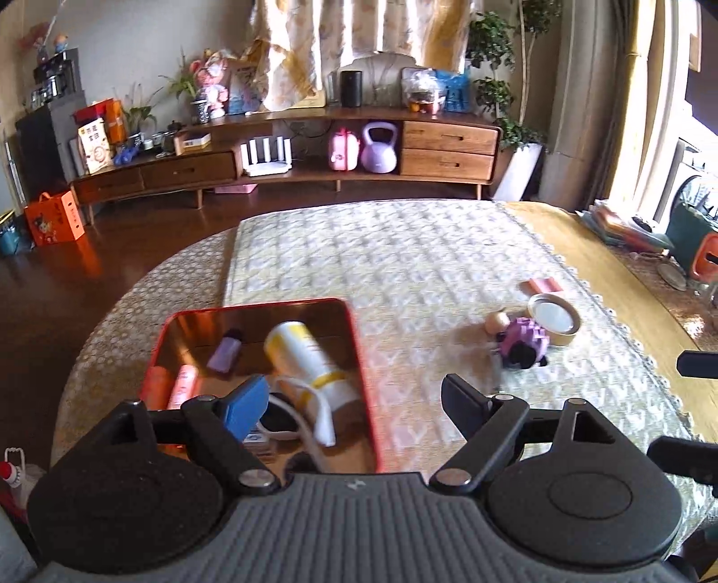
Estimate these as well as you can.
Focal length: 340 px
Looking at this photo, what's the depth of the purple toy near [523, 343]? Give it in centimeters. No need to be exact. 31
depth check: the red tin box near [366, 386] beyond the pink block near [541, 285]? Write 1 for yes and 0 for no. 0
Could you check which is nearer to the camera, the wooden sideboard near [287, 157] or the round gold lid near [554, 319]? round gold lid
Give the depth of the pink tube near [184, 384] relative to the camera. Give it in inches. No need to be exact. 11
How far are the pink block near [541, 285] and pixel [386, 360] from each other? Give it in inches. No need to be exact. 10
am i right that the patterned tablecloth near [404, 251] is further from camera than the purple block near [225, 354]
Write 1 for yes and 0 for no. 1
